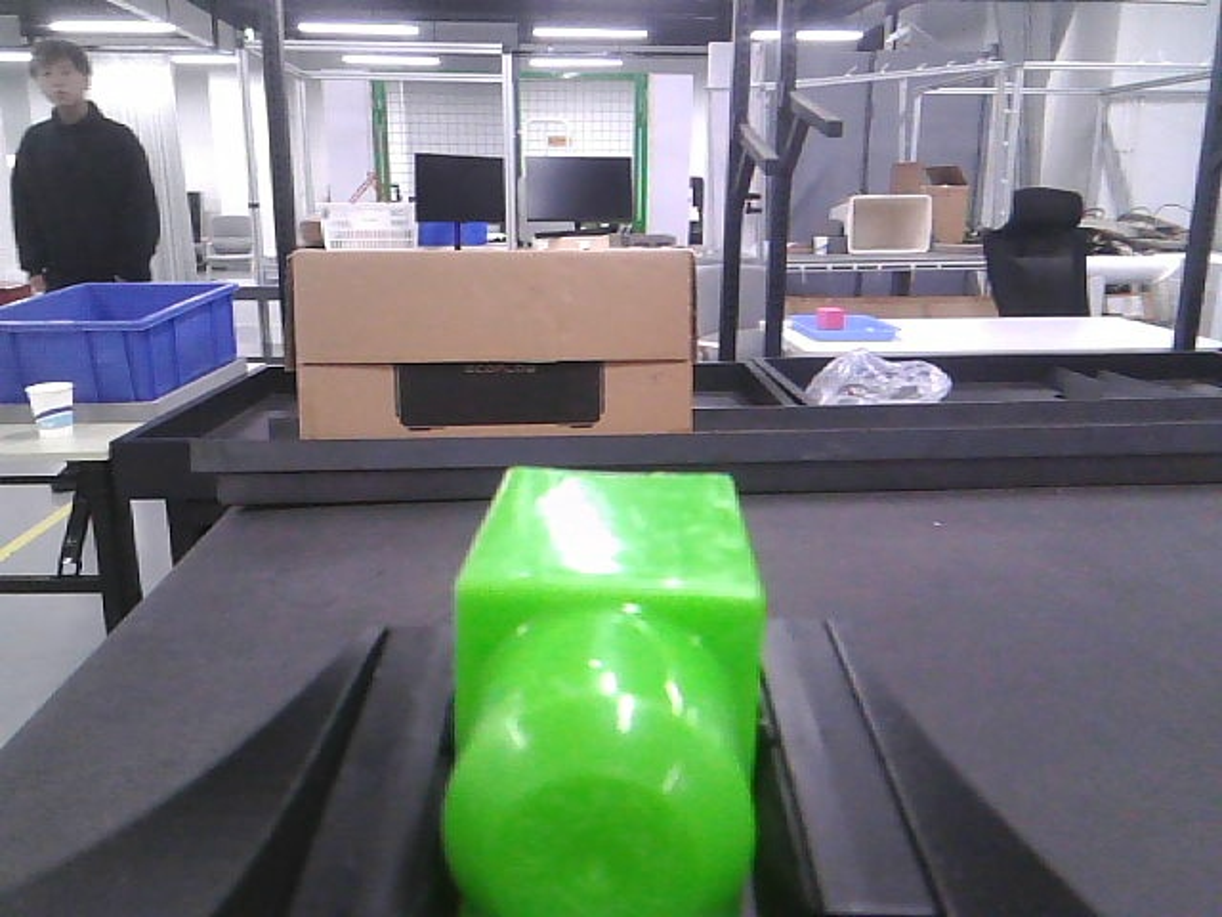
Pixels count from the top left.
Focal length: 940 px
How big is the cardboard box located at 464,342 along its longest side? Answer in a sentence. The maximum extent of the cardboard box located at 464,342 is roughly 0.44 m.
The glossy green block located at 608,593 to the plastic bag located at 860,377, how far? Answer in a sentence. The actual distance between the glossy green block located at 608,593 and the plastic bag located at 860,377 is close to 1.83 m.
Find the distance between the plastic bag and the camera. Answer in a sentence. In this image, the depth of the plastic bag is roughly 1.84 m.
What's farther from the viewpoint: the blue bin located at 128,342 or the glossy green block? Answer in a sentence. Checking the blue bin located at 128,342 against the glossy green block, the farther from the camera turns out to be the blue bin.
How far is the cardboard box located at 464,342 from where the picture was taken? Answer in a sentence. The cardboard box located at 464,342 appears at a camera distance of 1.07 m.
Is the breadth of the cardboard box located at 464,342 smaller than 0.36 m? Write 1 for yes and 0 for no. 1
